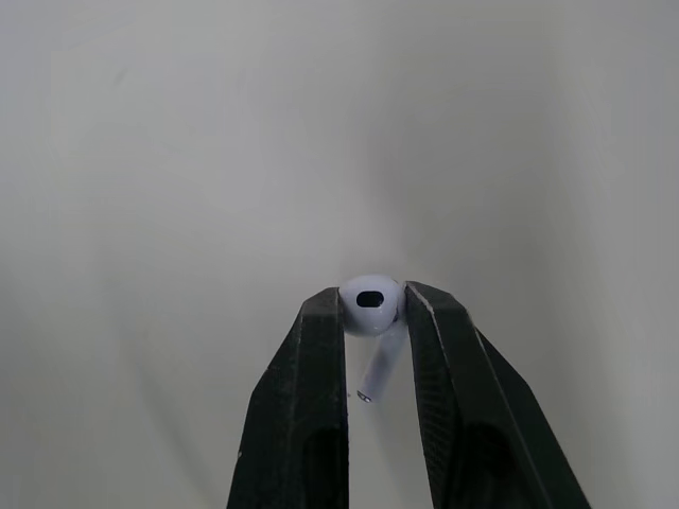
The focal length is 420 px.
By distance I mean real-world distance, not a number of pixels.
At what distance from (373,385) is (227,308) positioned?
5.1 cm

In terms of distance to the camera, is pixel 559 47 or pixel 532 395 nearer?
pixel 532 395

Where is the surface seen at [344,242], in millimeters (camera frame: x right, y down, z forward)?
(1, -4, 120)

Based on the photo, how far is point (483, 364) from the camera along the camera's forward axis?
0.221 ft

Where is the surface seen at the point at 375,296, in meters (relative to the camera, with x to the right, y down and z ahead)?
(0.008, 0.009, 0.094)

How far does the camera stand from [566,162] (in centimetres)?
11.3

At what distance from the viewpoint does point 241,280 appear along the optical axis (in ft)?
0.409

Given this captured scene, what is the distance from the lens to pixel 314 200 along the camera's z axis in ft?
0.389

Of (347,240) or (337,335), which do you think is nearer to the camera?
(337,335)

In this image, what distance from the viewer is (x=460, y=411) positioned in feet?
0.197

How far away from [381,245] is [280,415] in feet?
0.218

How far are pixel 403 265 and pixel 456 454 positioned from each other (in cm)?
6.4

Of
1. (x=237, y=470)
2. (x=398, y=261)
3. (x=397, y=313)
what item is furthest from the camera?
(x=398, y=261)

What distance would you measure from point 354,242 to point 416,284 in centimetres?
3.0

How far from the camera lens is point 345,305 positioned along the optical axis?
0.095 meters

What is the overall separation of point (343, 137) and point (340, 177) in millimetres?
11

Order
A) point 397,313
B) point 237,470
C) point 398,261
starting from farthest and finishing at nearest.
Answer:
point 398,261 > point 397,313 > point 237,470

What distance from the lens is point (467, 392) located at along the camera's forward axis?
6.2 cm

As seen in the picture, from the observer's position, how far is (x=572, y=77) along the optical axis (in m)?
0.107

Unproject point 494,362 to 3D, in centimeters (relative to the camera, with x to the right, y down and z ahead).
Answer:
(2.6, 1.8, 6.8)

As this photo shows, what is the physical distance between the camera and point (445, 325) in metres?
0.075

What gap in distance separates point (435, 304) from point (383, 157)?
50 mm

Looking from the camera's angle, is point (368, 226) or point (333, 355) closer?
point (333, 355)
